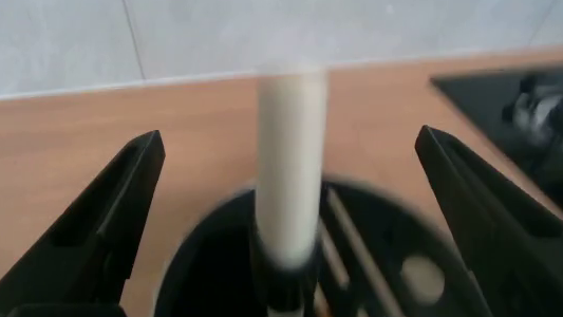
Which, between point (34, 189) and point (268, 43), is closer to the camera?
point (34, 189)

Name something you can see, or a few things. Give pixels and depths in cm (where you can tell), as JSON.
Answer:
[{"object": "holder", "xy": [193, 252], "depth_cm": 16.8}, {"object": "cream-white handle", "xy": [291, 172]}]

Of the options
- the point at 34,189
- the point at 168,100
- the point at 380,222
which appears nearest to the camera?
the point at 380,222

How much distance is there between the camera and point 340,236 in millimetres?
179

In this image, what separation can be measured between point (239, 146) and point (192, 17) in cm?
24.2

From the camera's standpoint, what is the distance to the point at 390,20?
25.13 inches

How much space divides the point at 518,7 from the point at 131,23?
710 mm

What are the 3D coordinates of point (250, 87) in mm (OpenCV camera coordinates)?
(-57, -130, 618)

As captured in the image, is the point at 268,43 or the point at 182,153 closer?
the point at 182,153

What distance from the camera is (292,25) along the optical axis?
24.13 inches

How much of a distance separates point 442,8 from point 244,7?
36.7cm

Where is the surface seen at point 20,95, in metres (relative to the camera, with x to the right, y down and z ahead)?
(-0.431, -0.104, 0.533)

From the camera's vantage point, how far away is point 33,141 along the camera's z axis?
466 mm

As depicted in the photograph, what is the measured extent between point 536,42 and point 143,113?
2.653ft

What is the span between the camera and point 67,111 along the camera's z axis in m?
0.521

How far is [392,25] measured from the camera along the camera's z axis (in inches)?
25.30

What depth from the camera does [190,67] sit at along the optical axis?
0.625 meters

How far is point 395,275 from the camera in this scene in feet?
0.542
